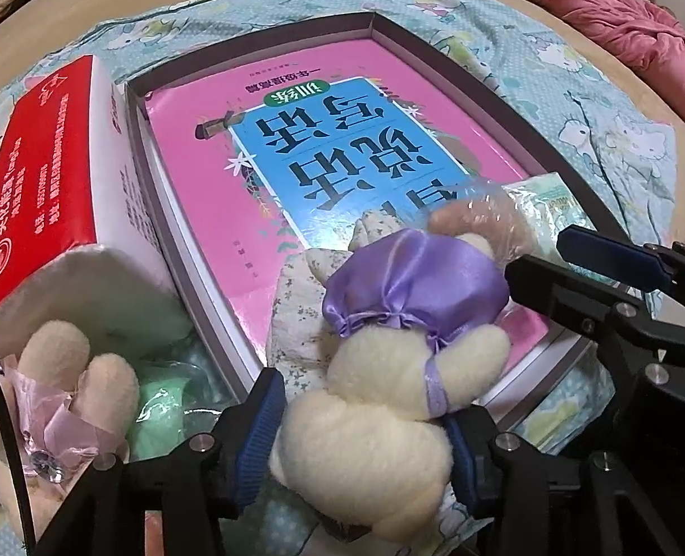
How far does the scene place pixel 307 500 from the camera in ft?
0.270

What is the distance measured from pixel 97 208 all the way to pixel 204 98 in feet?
0.540

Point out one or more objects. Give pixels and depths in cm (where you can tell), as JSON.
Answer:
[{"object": "pink book", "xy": [204, 153], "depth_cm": 19.5}, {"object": "red-and-white box", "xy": [41, 181]}, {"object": "purple satin dress", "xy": [417, 287], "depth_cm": 9.7}, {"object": "pink bow", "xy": [39, 410]}]

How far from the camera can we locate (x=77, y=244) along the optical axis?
0.267ft

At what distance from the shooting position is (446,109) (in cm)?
23.1

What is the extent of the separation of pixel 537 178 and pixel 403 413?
6.35 inches

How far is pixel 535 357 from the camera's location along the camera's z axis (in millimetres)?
157

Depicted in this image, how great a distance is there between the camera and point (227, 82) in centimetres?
22.3

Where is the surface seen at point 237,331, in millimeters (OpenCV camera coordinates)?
(-48, 24, 153)

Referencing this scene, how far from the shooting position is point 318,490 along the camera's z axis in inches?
3.07

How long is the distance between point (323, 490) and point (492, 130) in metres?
0.246

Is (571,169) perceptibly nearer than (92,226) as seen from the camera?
No

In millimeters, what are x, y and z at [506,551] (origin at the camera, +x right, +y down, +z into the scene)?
(28, 48, 41)

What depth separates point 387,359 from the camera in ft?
0.289

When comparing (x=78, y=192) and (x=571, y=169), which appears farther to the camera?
(x=571, y=169)

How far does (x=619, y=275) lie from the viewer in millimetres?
118

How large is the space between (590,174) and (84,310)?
335mm

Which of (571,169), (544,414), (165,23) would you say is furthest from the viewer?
(165,23)
